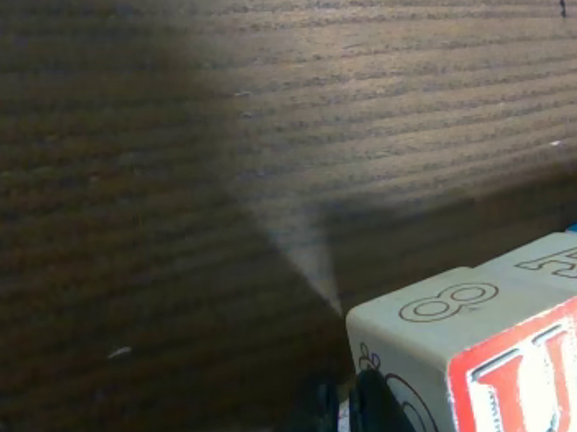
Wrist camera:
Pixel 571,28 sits 0.123 m from the camera.
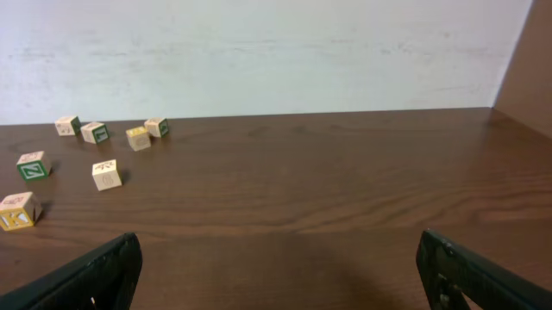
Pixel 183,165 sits 0.444 m from the camera.
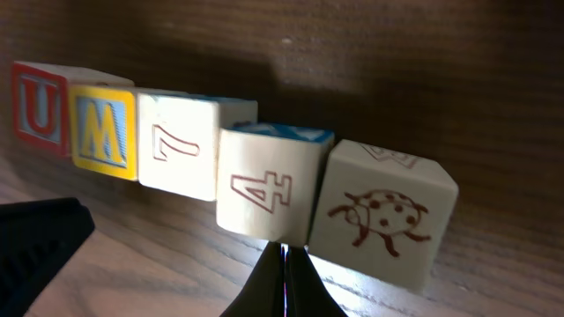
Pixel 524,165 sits 0.084 m from the camera.
